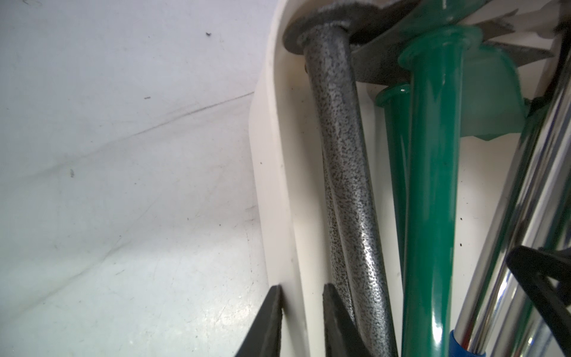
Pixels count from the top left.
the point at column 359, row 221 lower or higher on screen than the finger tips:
higher
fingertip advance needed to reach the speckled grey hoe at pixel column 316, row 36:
4.3 centimetres
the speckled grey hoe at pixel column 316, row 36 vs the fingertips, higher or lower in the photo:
higher
